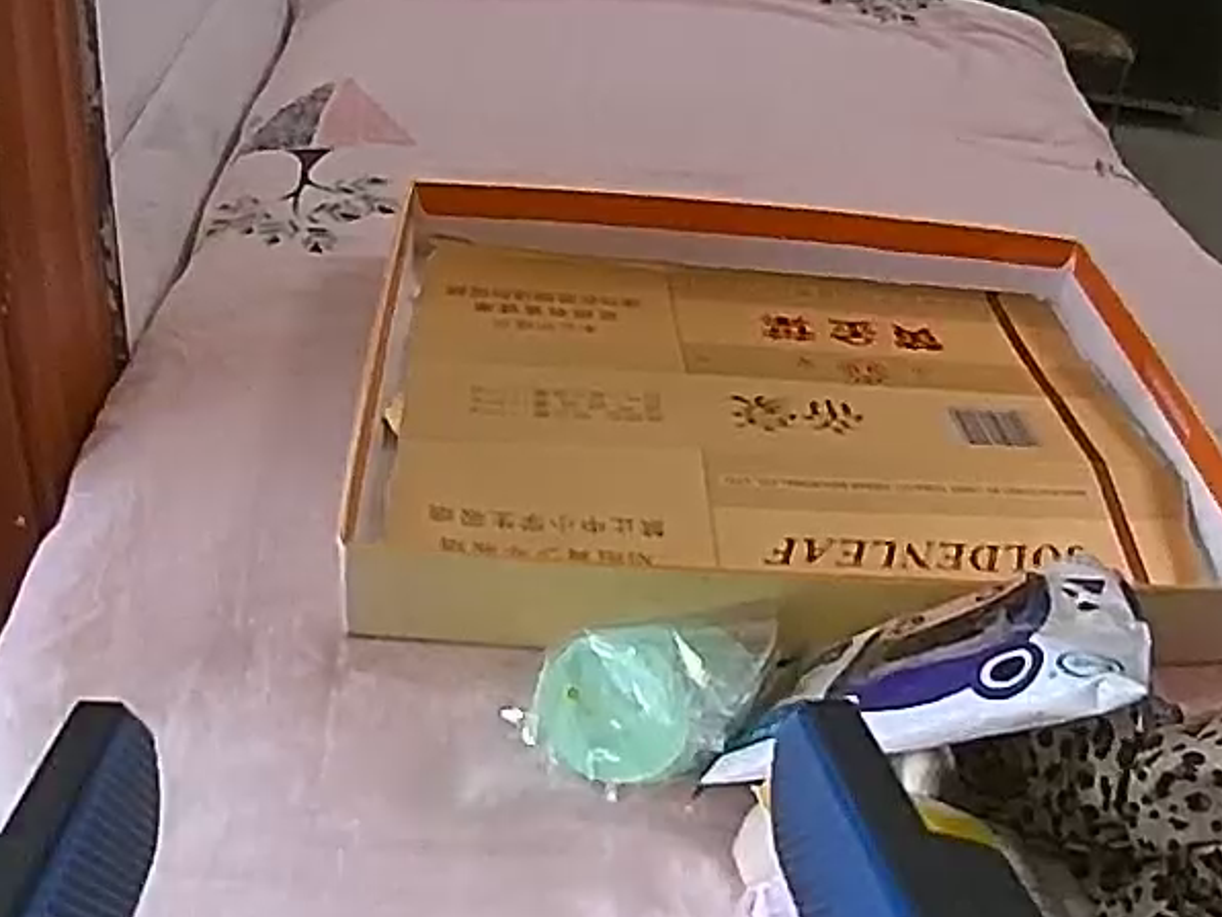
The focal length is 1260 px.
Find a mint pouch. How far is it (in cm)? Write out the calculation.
Location: (634, 704)
Opposite edges: (524, 713), (757, 697)
Apparent size = √((757 - 524)² + (713 - 697)²) = 234 px
Real size ≈ 5.6 cm
Distance = focal length × real size / apparent size = 1260 × 5.6 / 234 = 30.2 cm
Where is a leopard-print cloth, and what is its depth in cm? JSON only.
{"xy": [1163, 813], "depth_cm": 24.0}
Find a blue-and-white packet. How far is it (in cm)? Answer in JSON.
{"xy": [989, 663], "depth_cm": 25.7}
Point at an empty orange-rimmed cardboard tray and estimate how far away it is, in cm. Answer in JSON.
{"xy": [815, 403], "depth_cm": 44.1}
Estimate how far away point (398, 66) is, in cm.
73.1
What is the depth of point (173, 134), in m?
0.554
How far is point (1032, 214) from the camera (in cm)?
61.1
